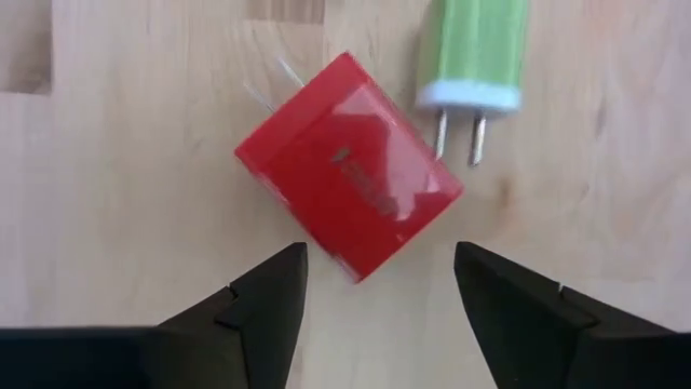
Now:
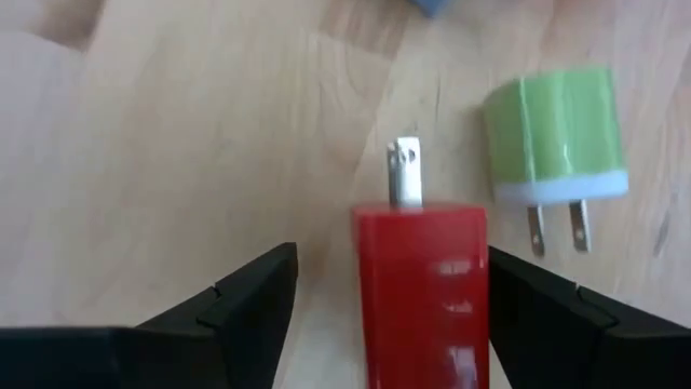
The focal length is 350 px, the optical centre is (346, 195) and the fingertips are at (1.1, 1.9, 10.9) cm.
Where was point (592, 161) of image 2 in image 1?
[493, 69]
